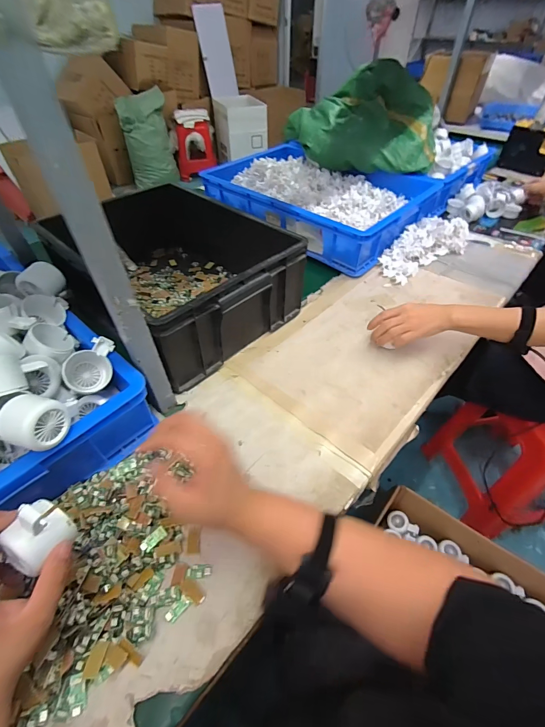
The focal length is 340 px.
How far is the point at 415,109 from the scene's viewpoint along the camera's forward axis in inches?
40.62

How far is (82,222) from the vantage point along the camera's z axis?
13.33 inches

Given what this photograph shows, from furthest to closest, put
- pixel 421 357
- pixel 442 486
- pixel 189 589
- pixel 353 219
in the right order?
pixel 442 486 → pixel 353 219 → pixel 421 357 → pixel 189 589

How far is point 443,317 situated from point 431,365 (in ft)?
0.299

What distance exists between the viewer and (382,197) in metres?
1.023

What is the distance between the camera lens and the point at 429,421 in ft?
4.091

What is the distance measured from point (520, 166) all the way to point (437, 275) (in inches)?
36.08

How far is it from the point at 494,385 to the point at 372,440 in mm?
529

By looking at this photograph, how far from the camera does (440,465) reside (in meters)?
1.284

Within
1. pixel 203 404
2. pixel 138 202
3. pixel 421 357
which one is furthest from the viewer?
pixel 138 202

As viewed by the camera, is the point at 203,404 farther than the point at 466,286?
No

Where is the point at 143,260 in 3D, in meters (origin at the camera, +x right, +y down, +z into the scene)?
(-0.331, -0.265, 0.877)

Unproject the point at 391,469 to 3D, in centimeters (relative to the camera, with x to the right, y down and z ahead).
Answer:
(44.8, 39.6, 128.1)

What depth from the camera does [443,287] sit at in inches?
33.05

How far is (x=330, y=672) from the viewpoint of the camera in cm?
43.5

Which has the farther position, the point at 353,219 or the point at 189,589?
the point at 353,219

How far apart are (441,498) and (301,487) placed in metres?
1.012

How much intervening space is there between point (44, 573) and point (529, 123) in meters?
1.944

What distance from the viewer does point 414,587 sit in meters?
0.345

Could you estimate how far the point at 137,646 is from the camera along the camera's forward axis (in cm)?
36.6

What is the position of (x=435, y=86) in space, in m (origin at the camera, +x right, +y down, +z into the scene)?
(0.809, -1.374, 1.696)

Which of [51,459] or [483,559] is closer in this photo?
[51,459]

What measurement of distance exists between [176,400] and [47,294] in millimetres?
275
